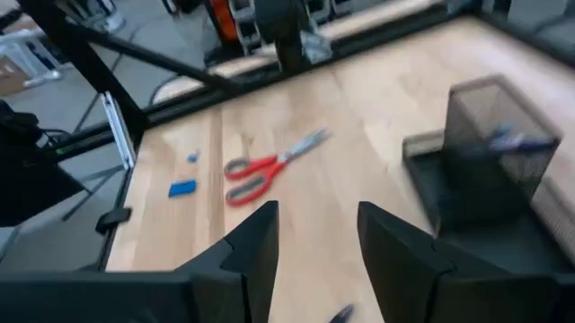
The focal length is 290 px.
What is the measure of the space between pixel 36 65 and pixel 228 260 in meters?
4.832

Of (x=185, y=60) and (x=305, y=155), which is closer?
(x=305, y=155)

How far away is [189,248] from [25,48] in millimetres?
4539

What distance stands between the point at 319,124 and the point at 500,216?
0.280 meters

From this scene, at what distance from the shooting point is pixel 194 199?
450 mm

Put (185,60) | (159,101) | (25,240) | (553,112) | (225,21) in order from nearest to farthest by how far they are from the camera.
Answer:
(553,112) → (159,101) → (25,240) → (225,21) → (185,60)

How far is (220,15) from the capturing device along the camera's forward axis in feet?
7.682

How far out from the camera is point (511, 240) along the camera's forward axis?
286mm

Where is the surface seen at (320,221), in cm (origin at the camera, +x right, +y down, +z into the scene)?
(3.9, 7.3, 36.4)

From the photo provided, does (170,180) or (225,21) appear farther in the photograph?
(225,21)

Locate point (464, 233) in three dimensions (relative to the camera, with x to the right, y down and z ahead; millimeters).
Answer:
(185, 75, 302)

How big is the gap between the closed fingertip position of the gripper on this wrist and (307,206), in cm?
27.8

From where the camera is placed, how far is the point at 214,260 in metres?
0.062

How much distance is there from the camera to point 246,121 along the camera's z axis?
551mm

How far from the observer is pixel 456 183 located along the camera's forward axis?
13.50 inches

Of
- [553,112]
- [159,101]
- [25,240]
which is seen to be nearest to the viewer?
[553,112]

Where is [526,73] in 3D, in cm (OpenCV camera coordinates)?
(35.9, -13.6, 43.5)

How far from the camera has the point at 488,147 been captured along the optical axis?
0.263 metres

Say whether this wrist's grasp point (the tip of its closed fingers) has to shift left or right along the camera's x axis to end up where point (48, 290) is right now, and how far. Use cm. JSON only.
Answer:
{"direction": "left", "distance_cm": 4.0}

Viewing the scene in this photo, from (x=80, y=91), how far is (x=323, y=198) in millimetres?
3825

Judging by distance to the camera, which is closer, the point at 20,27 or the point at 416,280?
the point at 416,280

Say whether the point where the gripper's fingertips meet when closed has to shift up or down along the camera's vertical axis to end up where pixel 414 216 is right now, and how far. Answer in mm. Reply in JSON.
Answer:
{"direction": "down", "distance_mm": 44}

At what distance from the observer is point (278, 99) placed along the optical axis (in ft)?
1.870

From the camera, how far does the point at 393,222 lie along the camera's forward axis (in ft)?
0.276

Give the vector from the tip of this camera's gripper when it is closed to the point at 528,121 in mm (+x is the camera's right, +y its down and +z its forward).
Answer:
(208, -56, 152)

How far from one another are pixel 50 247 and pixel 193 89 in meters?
1.715

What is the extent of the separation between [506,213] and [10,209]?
2.497m
